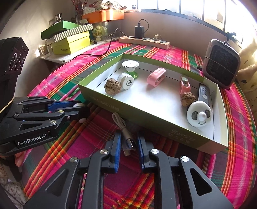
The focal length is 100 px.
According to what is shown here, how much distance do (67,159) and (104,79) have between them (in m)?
0.165

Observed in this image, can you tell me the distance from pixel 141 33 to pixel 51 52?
0.701m

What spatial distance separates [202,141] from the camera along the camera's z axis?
0.086 metres

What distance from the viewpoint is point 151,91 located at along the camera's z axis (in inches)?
7.02

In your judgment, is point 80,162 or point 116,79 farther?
point 116,79

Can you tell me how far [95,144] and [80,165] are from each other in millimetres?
59

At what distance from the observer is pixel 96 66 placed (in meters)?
0.257

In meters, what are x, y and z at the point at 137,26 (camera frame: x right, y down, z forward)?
(0.046, -0.396, 0.360)

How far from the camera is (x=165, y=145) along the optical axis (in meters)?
0.116

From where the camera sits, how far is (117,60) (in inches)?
8.31

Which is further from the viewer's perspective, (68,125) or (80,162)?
(68,125)

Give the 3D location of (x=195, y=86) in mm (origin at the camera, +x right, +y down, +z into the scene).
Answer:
(152, -48, 180)

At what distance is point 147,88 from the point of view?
18.3cm

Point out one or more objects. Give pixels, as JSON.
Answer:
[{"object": "coiled beige cable", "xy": [125, 130]}]

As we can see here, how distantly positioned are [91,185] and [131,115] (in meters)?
0.092

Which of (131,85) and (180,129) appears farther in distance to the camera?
(131,85)

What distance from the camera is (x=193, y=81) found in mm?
177

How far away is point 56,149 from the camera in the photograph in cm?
11.1
